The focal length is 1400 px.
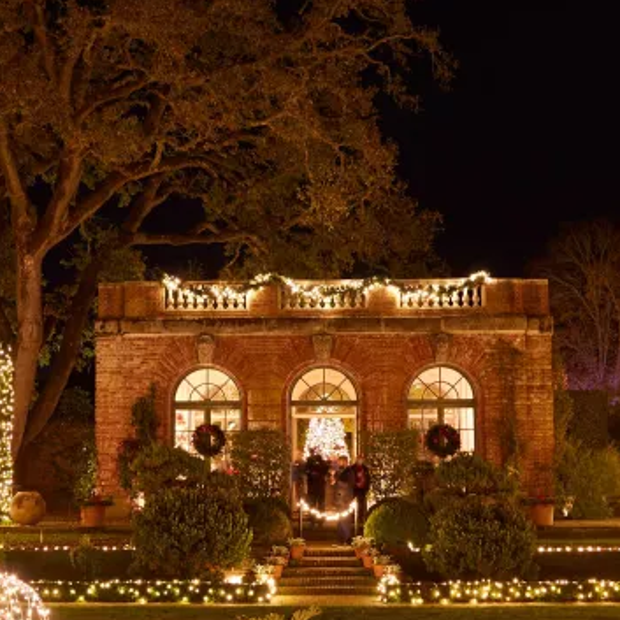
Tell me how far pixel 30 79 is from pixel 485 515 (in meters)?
12.0

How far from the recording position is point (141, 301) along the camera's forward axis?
1076 inches

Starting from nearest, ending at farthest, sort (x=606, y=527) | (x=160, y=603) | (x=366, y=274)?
(x=160, y=603)
(x=606, y=527)
(x=366, y=274)

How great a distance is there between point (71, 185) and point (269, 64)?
478cm

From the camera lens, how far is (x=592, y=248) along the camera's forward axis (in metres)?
45.8

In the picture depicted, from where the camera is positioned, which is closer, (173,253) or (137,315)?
(137,315)

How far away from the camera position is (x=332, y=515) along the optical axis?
24393 mm

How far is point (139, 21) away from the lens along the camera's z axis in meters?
24.9

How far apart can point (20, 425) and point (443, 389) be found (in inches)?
336

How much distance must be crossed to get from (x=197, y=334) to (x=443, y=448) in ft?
17.1

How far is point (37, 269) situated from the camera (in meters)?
28.3

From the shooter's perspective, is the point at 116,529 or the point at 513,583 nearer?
the point at 513,583

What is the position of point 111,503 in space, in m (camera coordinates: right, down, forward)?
(-3.78, 3.68, 26.54)

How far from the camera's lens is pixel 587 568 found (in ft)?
66.3

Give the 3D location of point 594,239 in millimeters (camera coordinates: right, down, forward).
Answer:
(9281, -2291, 45819)

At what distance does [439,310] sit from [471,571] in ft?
30.5

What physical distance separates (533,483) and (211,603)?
1062cm

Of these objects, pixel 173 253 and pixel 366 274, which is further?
pixel 173 253

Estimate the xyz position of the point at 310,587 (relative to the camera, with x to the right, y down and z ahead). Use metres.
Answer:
(0.00, 3.90, 19.62)

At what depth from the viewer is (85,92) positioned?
1075 inches

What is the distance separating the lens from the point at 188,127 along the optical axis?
86.8ft

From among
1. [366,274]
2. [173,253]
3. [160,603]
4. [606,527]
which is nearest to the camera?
[160,603]

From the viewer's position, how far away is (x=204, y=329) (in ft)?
88.7
